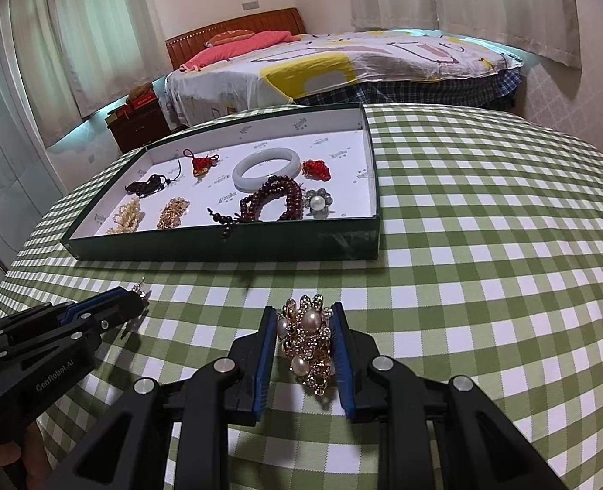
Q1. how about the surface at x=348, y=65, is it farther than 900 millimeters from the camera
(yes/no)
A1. no

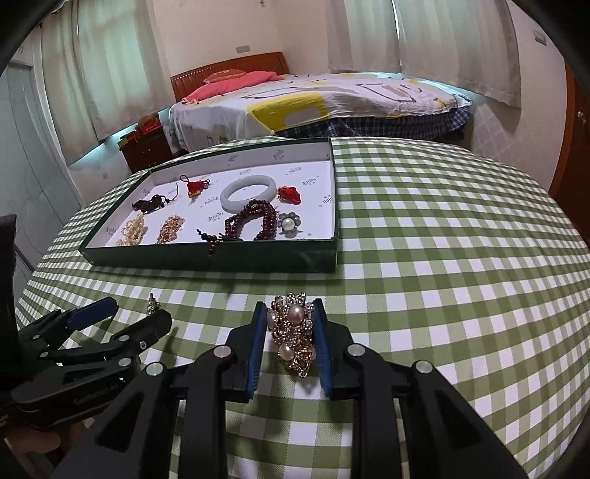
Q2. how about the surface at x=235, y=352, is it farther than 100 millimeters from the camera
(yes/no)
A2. no

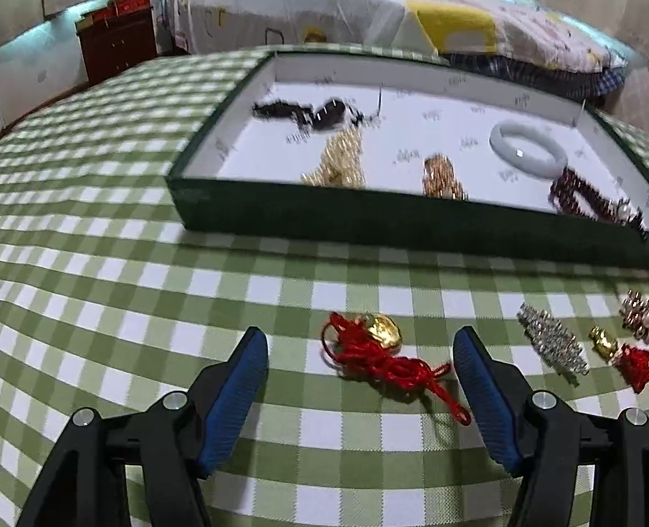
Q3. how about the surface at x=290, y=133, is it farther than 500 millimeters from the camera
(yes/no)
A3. no

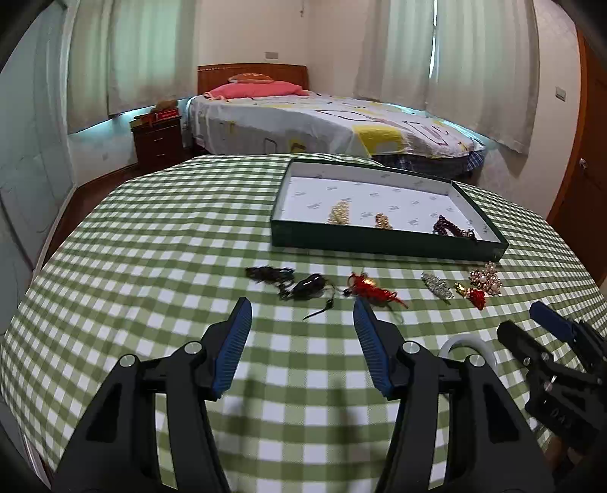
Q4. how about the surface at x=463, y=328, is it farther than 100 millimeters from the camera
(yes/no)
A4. yes

